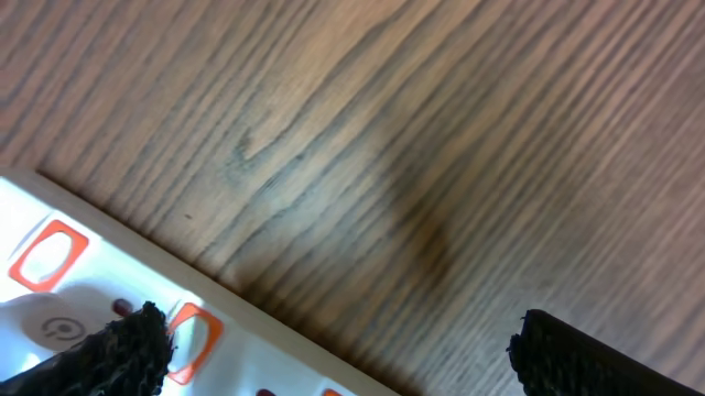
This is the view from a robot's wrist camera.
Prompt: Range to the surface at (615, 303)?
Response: It's roughly 12.7 cm from the lens.

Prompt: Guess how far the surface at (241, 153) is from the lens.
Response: Somewhere near 13.6 cm.

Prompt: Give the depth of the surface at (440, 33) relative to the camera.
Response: About 13.1 cm from the camera.

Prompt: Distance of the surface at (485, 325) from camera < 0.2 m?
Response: Yes.

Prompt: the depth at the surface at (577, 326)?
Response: Roughly 12.8 cm.

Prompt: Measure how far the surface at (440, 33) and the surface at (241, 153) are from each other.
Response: Around 8.6 cm.

